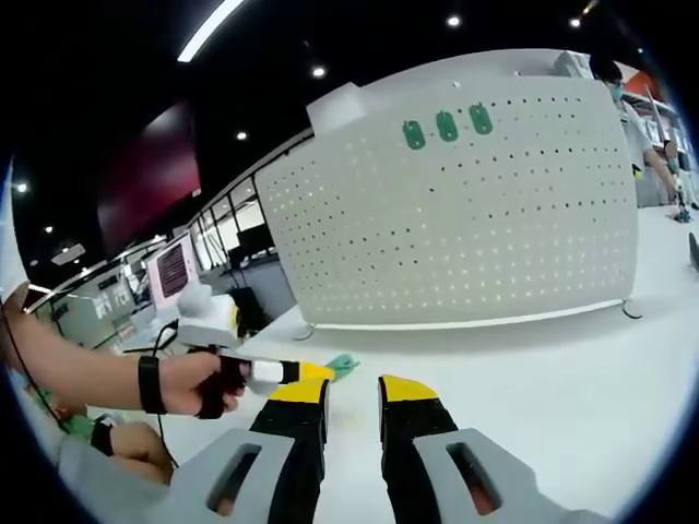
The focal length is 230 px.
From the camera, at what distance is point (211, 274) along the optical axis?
14.495 ft

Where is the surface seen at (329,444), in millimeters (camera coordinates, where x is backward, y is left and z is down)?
(-213, 28, 205)

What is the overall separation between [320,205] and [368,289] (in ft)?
0.576

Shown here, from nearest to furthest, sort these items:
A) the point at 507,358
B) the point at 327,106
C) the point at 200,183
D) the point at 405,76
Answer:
the point at 507,358
the point at 200,183
the point at 405,76
the point at 327,106

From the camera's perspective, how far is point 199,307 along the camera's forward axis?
204mm

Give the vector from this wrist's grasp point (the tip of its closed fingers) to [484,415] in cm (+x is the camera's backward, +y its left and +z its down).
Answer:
(-5.8, -13.2, 10.4)

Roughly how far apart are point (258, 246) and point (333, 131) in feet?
8.888

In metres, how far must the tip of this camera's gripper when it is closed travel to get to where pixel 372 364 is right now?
0.240

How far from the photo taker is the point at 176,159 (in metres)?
0.457

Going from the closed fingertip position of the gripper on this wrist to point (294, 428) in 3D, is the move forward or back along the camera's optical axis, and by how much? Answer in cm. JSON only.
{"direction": "back", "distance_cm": 6.9}

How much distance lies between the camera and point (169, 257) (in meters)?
0.634

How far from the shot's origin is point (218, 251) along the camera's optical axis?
4.895m

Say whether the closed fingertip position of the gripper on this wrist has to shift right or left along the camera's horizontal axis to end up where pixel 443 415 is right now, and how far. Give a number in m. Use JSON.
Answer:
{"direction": "right", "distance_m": 0.022}

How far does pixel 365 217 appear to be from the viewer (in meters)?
0.371

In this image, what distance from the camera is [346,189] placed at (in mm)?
365

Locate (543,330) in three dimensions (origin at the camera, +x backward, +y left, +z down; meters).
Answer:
(-0.257, -0.293, 0.093)

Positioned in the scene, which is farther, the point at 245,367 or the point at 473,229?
the point at 473,229

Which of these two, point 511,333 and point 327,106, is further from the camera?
point 327,106

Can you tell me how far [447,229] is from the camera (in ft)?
1.037

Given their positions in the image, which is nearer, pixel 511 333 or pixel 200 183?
pixel 511 333

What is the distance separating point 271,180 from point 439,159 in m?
0.327

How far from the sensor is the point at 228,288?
2.617 metres

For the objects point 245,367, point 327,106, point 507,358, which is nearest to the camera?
point 245,367

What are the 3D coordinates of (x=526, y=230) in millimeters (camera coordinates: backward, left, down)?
(-257, -247, -55)

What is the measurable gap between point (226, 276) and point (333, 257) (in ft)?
8.675

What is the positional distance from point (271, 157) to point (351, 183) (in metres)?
4.171

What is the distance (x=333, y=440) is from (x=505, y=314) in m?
0.315
